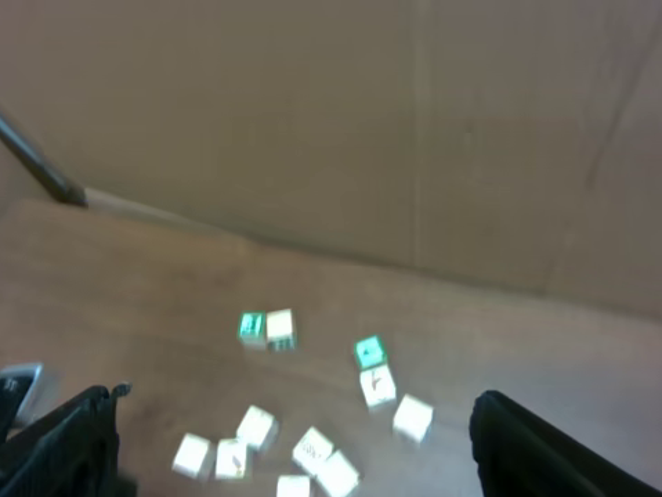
Input: Is pixel (232, 32) nearer the camera than pixel (259, 101), or is it the reverse?
a) pixel (232, 32)
b) pixel (259, 101)
Output: a)
Input: What distance separates pixel (86, 292) from the camera?
a) 0.33 meters
b) 0.64 meters
c) 0.17 meters
Output: b)
Input: Checking: how far is pixel (622, 270) from my camera right now?
a) 0.80 meters
b) 1.42 meters
c) 0.45 meters
d) 2.52 meters
Output: c)
Input: depth check: pixel (549, 312) vs pixel (400, 170), which is farther
a) pixel (549, 312)
b) pixel (400, 170)
Output: a)
Input: How far back from the lens is pixel (303, 436)?
a) 0.97 meters
b) 1.99 meters
c) 0.47 meters
d) 4.08 meters
Output: c)
